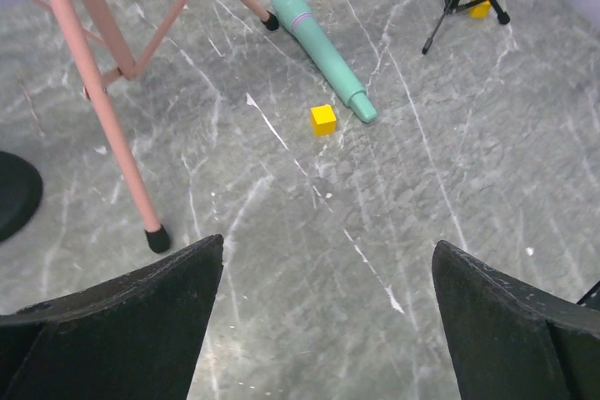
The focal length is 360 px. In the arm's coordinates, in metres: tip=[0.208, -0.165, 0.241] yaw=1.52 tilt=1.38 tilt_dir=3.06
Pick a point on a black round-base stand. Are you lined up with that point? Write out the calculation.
Black round-base stand: pixel (14, 177)
Going straight down, the gripper lands at: (299, 329)
Gap right in the picture ≈ -0.296 m
Gap up in the picture ≈ 0.132 m
Picture right, in the arm's axes = (cos(yaw), sin(yaw)) = (cos(1.52), sin(1.52)) = (0.051, 0.999)
Picture up, in the arm's axes = (-sin(yaw), cos(yaw)) = (-0.999, 0.051)
Move = gap right × picture right + gap up × picture up = -0.296 × (0.051, 0.999) + 0.132 × (-0.999, 0.051) = (-0.147, -0.289) m
Goal = tip + move = (0.208, -0.165) + (-0.147, -0.289) = (0.061, -0.454) m
Distance to move = √((-0.147)² + (-0.289)²) = 0.324 m
Lined up (within 0.02 m)? 0.324 ≥ 0.02, so no
